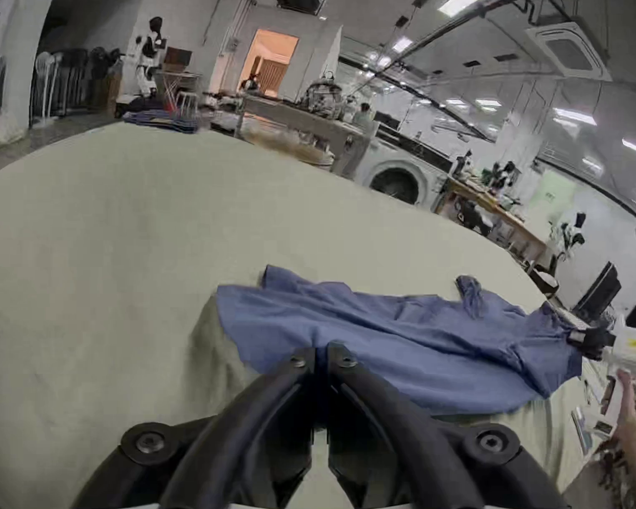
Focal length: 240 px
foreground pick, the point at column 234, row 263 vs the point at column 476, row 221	the point at column 234, row 263
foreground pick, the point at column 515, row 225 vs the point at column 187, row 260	the point at column 187, row 260
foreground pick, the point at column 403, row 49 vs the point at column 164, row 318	the point at column 164, row 318
